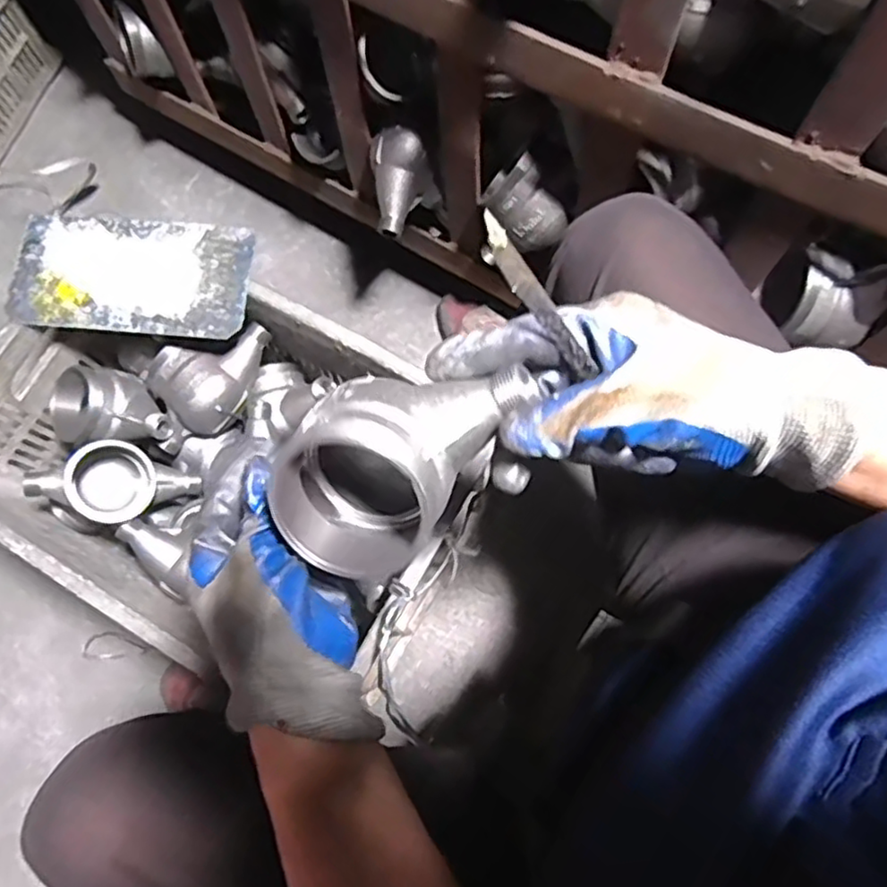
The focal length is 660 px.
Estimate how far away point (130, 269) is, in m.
0.648
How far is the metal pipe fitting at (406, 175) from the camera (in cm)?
69.8
